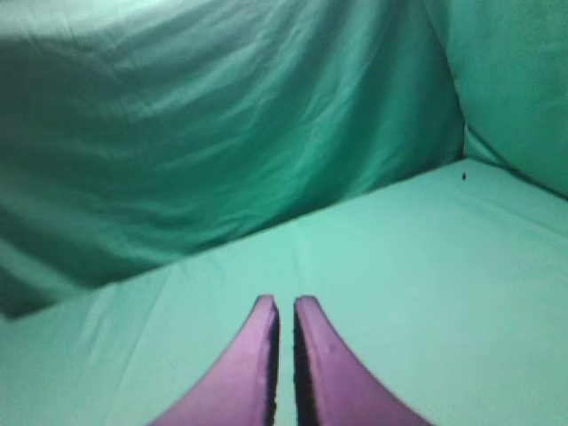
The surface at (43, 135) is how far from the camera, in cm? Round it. 73
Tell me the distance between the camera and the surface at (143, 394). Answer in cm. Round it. 48
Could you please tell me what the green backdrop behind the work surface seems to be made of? It seems to be made of fabric.
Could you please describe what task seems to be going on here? No particular task is apparent, as the gripper is simply pointing over an empty surface.
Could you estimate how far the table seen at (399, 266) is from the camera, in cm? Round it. 52
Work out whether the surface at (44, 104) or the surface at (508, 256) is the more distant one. surface at (44, 104)
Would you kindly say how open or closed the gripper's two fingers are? Nearly closed, with a narrow gap
